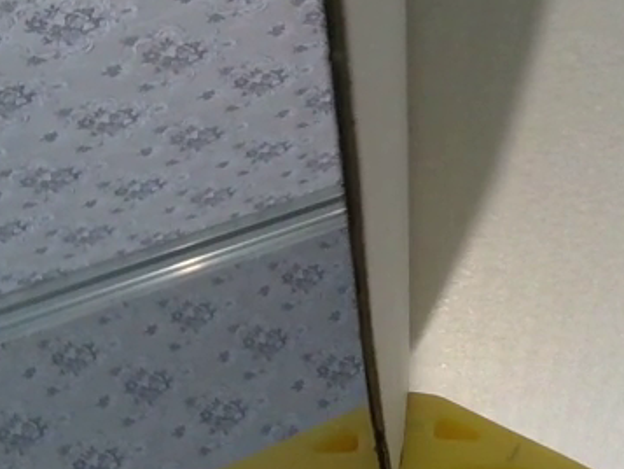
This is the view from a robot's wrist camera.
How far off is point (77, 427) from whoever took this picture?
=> That's 74.5 centimetres.
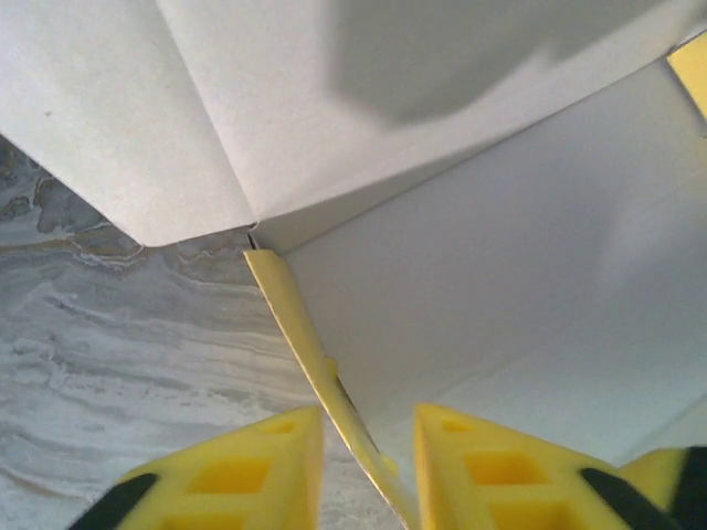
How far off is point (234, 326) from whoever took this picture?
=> That's 15.1 centimetres.
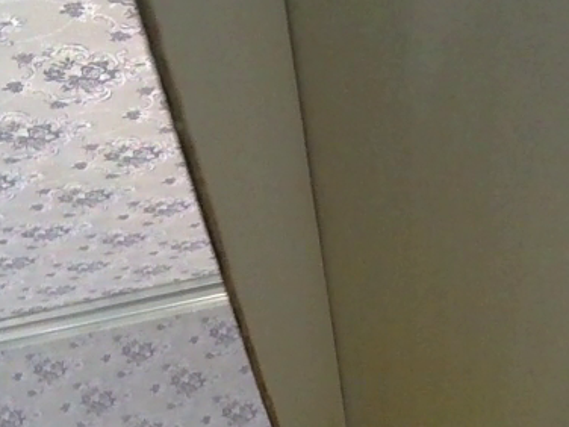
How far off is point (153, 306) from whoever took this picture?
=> That's 86.9 centimetres.
